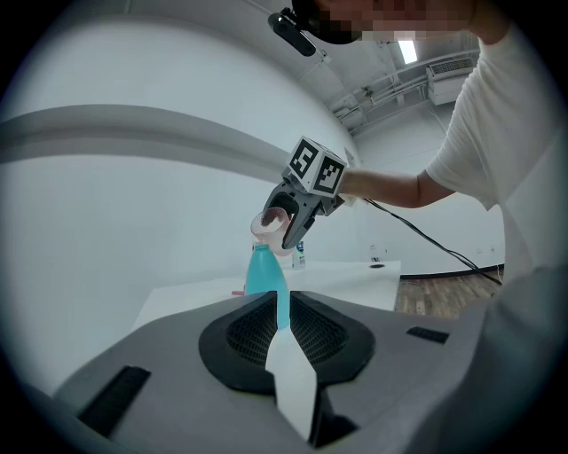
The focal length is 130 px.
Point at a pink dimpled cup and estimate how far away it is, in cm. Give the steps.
Location: (269, 226)
Edge pixels: (253, 234), (286, 231)
Span in the image = sqrt((286 - 253)^2 + (234 - 231)^2) = 33 px
True span: about 6.1 cm
Distance from the camera = focal length * true span / span in the image = 130 * 6.1 / 33 = 24.0 cm
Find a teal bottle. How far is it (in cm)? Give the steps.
Location: (264, 277)
Edge pixels: (245, 286), (287, 286)
Span in the image = 287 - 245 = 42 px
True span: about 6.8 cm
Distance from the camera = focal length * true span / span in the image = 130 * 6.8 / 42 = 21.0 cm
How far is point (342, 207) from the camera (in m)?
1.65
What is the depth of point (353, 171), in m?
0.25
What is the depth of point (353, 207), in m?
1.86
